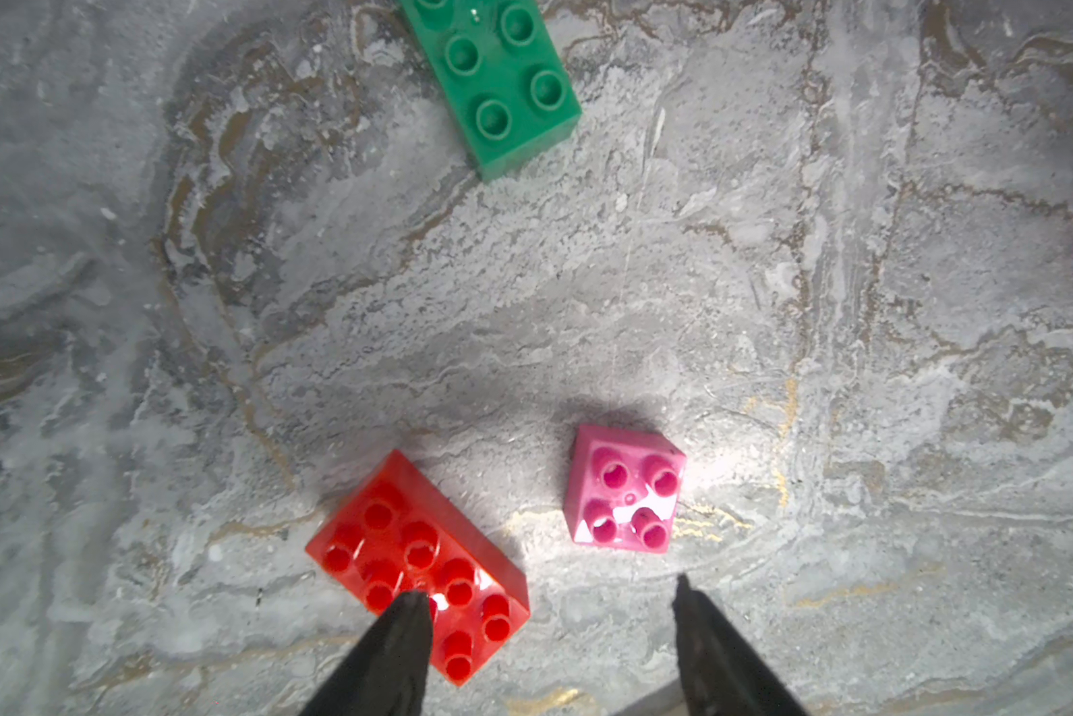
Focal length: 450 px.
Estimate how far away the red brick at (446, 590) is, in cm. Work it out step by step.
Real size: about 6.3 cm
Edge pixels: (348, 498), (503, 644)
Size in the image = sqrt((503 - 348)^2 + (644 - 498)^2) = 213 px
Distance = focal length * real size / size in the image = 450 * 6.3 / 213 = 13.3 cm
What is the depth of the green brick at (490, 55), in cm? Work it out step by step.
Real size: about 3.2 cm
Edge pixels: (438, 80), (546, 29)
Size in the image = sqrt((546 - 438)^2 + (80 - 29)^2) = 119 px
Distance = focal length * real size / size in the image = 450 * 3.2 / 119 = 12.1 cm
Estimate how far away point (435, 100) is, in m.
0.137
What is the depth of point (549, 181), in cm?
14.4
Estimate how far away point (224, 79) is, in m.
0.128
